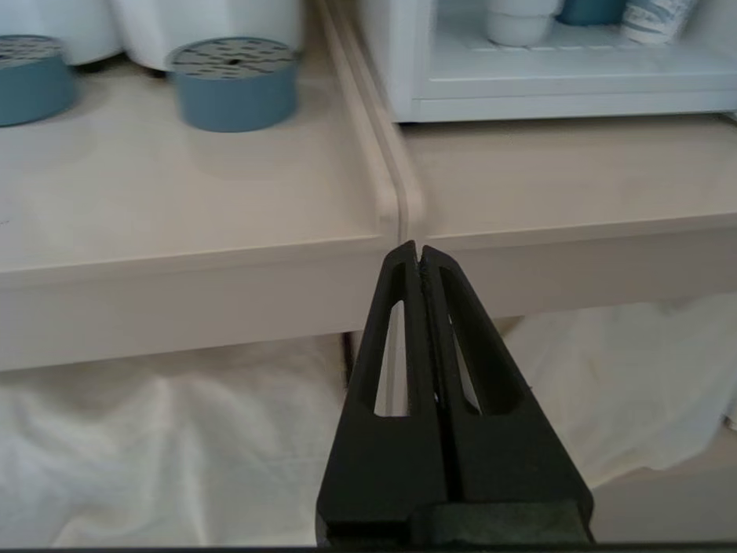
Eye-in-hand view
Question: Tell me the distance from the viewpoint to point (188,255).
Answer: About 34 centimetres.

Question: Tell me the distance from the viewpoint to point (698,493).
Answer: About 78 centimetres.

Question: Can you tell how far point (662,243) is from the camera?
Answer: About 40 centimetres.

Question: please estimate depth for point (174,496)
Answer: About 64 centimetres.

